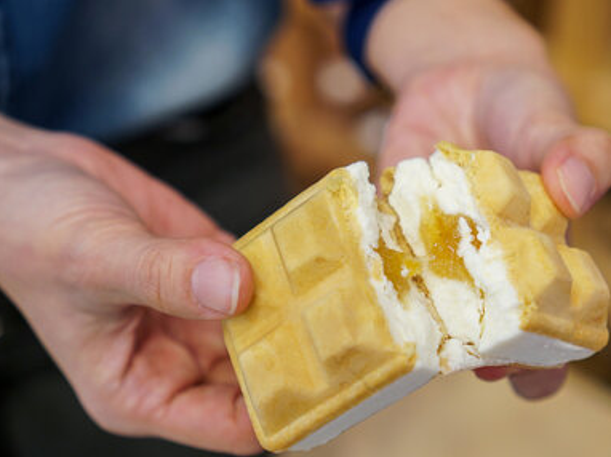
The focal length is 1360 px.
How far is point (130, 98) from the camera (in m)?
0.554
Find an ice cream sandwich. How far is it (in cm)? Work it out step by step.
Position in the image: (407, 291)
Edges: (231, 352), (563, 237)
Apparent size = √((563 − 231)² + (352 − 237)²) = 351 px
Actual size ≈ 10.8 cm
Distance from the camera = focal length × actual size / apparent size = 1360 × 10.8 / 351 = 41.8 cm
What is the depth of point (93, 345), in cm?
47.0
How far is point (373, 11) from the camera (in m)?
0.553
